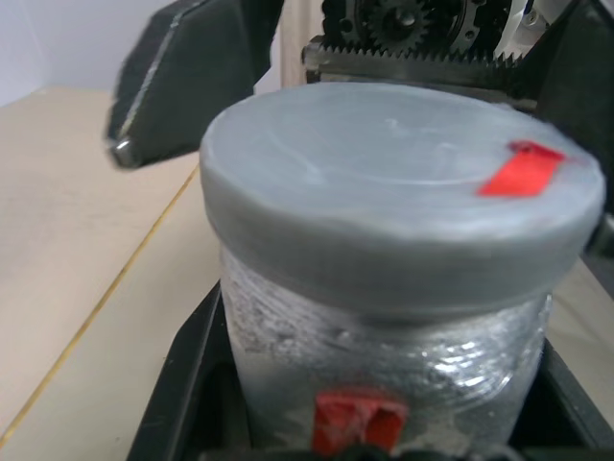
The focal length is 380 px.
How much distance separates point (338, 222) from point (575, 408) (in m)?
0.048

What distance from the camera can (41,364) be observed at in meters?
0.246

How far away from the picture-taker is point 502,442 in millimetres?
61

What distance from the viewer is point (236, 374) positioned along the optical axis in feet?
0.207

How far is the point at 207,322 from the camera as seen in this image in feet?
0.224

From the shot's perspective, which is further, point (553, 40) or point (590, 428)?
point (553, 40)

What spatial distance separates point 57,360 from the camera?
0.815ft

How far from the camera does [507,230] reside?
0.167ft

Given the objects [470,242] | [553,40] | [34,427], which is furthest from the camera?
[34,427]

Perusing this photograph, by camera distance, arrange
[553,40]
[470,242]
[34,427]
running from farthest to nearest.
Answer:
[34,427]
[553,40]
[470,242]

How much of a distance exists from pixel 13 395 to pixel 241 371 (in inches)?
9.84

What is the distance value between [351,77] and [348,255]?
0.063m

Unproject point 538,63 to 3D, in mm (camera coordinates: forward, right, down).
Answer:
(82, 51, -37)

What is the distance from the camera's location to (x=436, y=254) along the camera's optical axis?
5.1 cm

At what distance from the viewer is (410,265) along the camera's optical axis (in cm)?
5.2

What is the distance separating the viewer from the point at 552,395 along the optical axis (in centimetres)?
6.0

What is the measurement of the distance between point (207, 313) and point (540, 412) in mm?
59

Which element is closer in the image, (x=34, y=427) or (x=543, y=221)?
(x=543, y=221)

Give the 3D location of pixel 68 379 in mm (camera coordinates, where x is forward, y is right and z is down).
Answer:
(237, -151, 94)

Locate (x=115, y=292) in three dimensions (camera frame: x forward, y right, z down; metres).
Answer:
(0.297, -0.151, 0.048)

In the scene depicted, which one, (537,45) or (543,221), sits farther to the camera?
(537,45)
